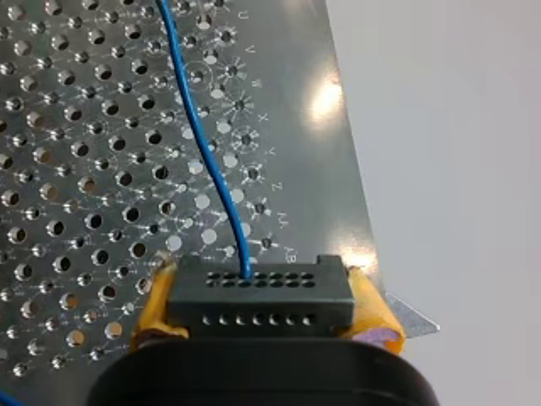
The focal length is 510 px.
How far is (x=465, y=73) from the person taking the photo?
31.5 cm

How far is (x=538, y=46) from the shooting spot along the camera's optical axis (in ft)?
1.061

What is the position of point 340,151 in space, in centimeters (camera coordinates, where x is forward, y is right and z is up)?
(29.6, 4.0, 3.0)

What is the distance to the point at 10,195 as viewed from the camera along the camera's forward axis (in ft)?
0.884

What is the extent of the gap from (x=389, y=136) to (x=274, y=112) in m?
0.070

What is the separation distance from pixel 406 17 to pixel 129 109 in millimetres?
173

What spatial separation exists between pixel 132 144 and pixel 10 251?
86 mm

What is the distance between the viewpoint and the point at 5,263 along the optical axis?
26.6 cm

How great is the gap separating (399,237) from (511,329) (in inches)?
3.38

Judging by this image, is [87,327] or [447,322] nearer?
[87,327]

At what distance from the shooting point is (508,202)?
1.023 feet

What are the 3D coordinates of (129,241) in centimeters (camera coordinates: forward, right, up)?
(27.5, -7.7, -2.1)

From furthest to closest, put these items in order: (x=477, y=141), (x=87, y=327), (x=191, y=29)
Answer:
1. (x=477, y=141)
2. (x=191, y=29)
3. (x=87, y=327)

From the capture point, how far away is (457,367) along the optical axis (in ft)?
0.986

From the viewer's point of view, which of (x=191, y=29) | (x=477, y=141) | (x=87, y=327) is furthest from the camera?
(x=477, y=141)

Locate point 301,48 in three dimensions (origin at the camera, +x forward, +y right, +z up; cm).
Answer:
(29.8, 1.8, 8.9)

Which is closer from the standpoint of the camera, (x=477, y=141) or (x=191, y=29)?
(x=191, y=29)

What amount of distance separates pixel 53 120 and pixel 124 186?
52 millimetres

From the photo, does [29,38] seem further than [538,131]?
No

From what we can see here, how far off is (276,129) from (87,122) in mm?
105

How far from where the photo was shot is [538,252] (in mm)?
312

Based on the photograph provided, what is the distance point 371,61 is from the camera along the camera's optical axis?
1.008 ft

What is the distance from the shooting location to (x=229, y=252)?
0.282m
